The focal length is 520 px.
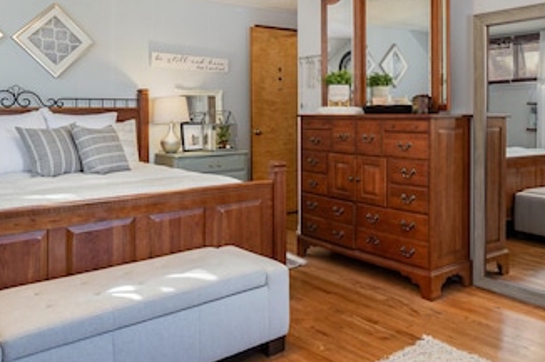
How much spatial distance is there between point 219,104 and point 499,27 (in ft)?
10.0

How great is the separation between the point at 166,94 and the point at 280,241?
265cm

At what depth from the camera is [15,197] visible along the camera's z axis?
2649mm

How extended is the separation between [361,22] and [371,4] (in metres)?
0.16

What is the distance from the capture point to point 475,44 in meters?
3.36

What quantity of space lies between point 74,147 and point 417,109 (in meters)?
2.38

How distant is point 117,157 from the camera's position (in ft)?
12.3

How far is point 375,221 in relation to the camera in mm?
3642

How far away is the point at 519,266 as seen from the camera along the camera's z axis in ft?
10.9

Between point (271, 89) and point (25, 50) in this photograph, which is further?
point (271, 89)

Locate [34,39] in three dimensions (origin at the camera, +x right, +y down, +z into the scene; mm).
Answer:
(-1958, -1190, 4509)

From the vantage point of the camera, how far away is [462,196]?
3463mm

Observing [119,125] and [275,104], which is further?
[275,104]

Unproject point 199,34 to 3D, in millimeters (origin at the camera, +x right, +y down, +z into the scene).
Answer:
(-731, -1523, 5406)

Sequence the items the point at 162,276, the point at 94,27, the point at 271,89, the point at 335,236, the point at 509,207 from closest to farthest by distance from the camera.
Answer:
the point at 162,276 → the point at 509,207 → the point at 335,236 → the point at 94,27 → the point at 271,89

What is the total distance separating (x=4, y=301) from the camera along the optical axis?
2093 mm

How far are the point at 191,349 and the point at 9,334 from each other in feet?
2.28

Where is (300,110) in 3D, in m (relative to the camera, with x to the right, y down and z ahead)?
(0.29, -0.70, 5.09)

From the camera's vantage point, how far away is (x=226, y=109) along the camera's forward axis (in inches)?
223

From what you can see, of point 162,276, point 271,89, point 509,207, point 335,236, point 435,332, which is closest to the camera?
point 162,276

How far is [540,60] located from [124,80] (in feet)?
11.8

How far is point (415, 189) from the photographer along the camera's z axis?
3.32 m
